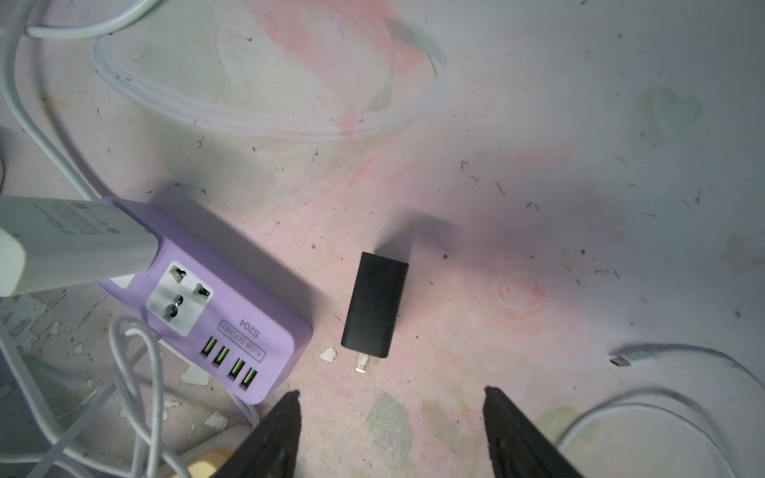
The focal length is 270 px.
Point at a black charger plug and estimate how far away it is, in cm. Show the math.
Position in the image: (374, 306)
Edges: (348, 308), (395, 319)
Size in pixels = sqrt((395 - 348)^2 + (319 - 308)^2) = 48 px
True size ≈ 2.7 cm
Depth = focal length * true size / size in pixels = 270 * 2.7 / 48 = 15.2 cm
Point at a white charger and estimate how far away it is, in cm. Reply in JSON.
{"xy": [69, 244], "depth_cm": 12.6}
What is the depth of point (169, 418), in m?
0.201
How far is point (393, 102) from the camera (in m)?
0.202
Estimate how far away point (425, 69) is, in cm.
20.1
